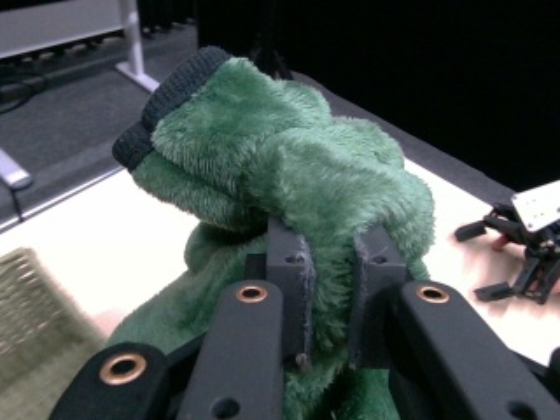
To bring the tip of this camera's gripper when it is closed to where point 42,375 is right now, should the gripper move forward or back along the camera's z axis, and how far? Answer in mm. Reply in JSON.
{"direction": "forward", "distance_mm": 230}

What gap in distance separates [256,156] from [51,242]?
43.0 cm

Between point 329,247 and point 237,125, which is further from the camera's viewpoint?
point 237,125

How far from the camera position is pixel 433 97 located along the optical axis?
127.4 cm

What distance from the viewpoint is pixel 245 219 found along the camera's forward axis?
4.53 inches

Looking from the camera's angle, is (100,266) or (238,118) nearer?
(238,118)

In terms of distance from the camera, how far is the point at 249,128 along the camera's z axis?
10.8 centimetres

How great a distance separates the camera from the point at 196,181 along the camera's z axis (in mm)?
115

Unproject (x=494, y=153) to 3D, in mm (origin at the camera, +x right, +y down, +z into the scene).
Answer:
(679, -180, 1186)

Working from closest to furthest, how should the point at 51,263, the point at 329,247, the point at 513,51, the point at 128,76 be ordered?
the point at 329,247 → the point at 51,263 → the point at 513,51 → the point at 128,76

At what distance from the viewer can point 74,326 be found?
0.371 metres

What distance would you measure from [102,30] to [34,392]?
1.712 m

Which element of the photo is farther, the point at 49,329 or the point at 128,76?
the point at 128,76

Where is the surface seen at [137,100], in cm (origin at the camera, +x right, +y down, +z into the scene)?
(-66.1, -50.8, 176.9)

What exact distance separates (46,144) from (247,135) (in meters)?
1.675

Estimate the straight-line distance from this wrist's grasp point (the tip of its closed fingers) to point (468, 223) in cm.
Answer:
53.5

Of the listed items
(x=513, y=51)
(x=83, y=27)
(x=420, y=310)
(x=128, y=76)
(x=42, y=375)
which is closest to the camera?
(x=420, y=310)

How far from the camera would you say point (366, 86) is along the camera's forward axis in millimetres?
1477

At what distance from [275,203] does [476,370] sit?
0.059 metres

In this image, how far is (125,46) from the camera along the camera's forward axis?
207.7 cm

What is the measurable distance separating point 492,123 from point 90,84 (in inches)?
67.43

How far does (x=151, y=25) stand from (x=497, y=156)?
6.474ft

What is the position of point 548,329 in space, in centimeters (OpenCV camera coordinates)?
(33.4, 14.9, 46.2)

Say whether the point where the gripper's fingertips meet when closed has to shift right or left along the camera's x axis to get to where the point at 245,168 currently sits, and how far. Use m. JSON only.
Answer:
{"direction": "left", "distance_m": 0.021}

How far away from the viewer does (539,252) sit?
1.449 ft

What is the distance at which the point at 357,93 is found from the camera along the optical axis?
1531 millimetres

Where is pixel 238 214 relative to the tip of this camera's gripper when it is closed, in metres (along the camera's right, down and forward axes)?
(-0.023, -0.006, 0.001)
